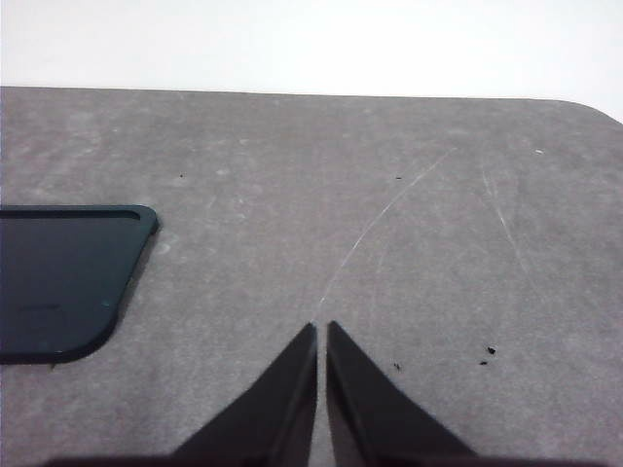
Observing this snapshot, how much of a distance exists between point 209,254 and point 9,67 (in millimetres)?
532

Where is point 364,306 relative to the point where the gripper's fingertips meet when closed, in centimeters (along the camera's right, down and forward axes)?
(3.0, 2.1, 17.3)

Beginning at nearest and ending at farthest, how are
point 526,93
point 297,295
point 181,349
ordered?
point 181,349
point 297,295
point 526,93

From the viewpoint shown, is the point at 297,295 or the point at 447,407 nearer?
the point at 447,407

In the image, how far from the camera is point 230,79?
25.85 inches

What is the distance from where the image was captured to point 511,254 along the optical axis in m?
0.35

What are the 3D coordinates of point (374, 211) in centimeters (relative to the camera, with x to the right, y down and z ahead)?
(5.0, -1.9, 40.1)

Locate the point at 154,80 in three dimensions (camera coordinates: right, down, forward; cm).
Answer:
(-24.4, -22.5, 65.2)

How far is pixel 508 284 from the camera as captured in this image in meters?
0.32

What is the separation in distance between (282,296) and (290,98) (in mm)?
435

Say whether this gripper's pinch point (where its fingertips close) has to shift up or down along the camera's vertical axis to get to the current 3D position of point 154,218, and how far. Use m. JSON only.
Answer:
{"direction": "up", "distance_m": 0.041}

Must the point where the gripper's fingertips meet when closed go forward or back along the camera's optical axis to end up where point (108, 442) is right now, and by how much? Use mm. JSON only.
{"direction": "forward", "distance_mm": 88}

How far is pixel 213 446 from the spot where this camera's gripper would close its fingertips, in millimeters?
57

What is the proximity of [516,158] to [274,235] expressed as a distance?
325 mm

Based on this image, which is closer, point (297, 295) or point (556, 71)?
point (297, 295)

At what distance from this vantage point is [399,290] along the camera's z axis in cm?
31.2

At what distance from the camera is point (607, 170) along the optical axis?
500mm

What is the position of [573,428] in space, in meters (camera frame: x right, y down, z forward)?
(0.132, 0.102, 0.229)

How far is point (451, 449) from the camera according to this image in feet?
0.22

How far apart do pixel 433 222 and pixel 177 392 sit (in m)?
0.25

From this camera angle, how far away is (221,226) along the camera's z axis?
1.211ft

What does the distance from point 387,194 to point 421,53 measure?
0.33 metres

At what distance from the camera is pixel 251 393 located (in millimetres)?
84

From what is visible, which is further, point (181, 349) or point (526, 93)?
point (526, 93)

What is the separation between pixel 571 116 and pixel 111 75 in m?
0.68

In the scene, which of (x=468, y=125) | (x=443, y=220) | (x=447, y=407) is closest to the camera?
(x=447, y=407)

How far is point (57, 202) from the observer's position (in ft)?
1.27
